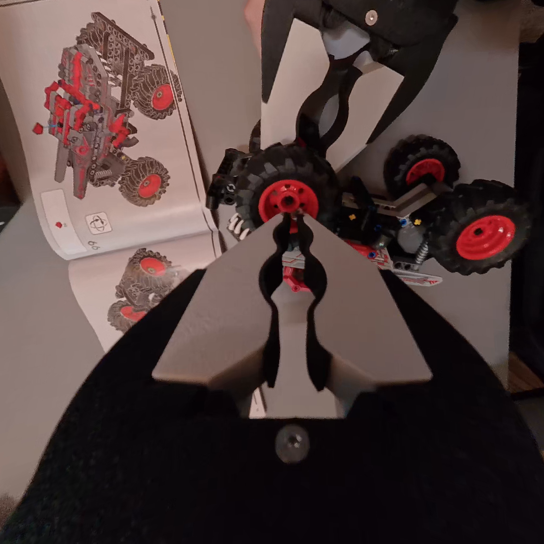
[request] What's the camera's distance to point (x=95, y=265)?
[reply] 10.1 inches
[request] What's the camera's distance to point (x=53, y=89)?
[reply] 8.7 inches
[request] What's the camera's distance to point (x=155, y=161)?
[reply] 9.1 inches
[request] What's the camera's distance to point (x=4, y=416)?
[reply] 11.9 inches
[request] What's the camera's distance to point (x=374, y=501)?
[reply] 1.8 inches
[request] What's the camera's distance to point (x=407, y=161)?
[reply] 8.2 inches
